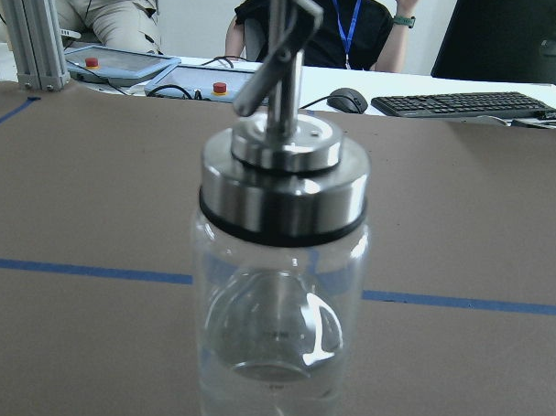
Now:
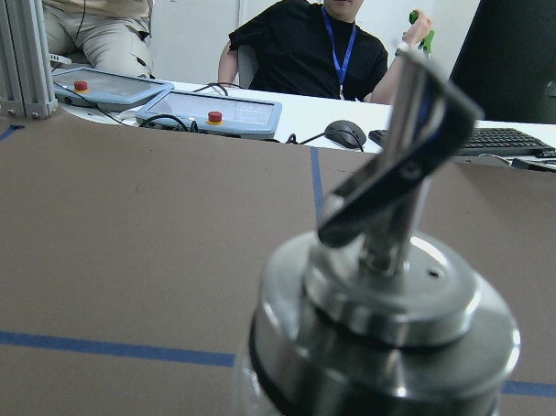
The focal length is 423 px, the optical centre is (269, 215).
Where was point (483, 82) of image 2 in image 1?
[476, 43]
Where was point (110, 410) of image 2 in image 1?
[121, 317]
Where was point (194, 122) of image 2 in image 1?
[198, 92]
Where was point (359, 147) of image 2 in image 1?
[359, 113]
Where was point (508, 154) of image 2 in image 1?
[510, 117]
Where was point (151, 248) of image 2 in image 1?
[156, 197]
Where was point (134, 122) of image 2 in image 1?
[143, 95]
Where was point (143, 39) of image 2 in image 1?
[150, 16]
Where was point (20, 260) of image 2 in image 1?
[42, 207]
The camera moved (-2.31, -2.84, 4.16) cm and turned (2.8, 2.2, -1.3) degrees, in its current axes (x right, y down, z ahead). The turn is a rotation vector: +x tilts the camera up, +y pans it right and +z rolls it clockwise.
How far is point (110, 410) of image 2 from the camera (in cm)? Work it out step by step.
Match in image 1: (121, 317)
Lens distortion: small
Without the rotation = (121, 317) rotated by (-2.8, -2.2, 1.3) degrees = (98, 337)
Shift in y = 337 - 410 = -73 px
Pixels from centre = 337 - 215 = 122 px
Depth = (focal length * move down - pixels from centre * move ahead) / shift = (423 * (-2.84) - 122 * 4.16) / (-73) = (-1201.32 - 507.52) / (-73) = -1708.84 / (-73) = 23.4 cm
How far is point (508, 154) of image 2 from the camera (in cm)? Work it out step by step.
Match in image 1: (510, 117)
Lens distortion: small
Without the rotation = (510, 117) rotated by (-2.8, -2.2, 1.3) degrees = (489, 145)
Shift in x = 489 - 508 = -19 px
Pixels from centre = 489 - 269 = 220 px
Depth = (focal length * move right - pixels from centre * move ahead) / shift = (423 * (-2.31) - 220 * 4.16) / (-19) = (-977.13 - 915.2) / (-19) = -1892.33 / (-19) = 99.6 cm
